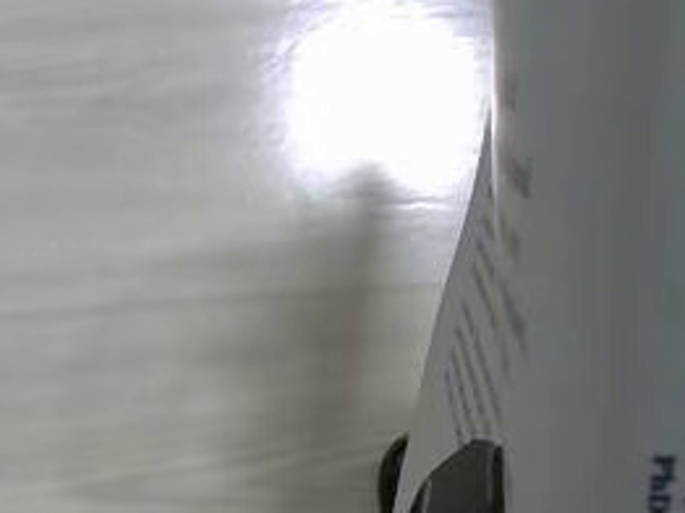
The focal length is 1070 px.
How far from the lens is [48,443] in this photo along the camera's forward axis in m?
0.609

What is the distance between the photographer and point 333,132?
2.017 ft

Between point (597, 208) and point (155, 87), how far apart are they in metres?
0.576

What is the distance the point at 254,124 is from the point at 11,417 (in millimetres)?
208

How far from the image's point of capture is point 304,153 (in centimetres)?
61.4

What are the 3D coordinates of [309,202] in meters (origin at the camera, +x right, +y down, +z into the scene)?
(-0.017, -0.029, 0.613)

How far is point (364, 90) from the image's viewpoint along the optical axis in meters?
0.616

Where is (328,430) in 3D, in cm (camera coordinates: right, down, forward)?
(-0.7, 10.0, 61.1)

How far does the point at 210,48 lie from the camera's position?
0.613 meters

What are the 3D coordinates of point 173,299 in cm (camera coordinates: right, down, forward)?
(-9.1, 2.5, 61.0)

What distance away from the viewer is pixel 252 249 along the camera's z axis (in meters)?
0.612

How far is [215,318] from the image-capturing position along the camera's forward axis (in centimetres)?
61.1

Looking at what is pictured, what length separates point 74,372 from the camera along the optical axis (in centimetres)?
60.9

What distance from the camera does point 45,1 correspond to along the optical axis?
61.1cm

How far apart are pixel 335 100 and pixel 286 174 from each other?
50 millimetres
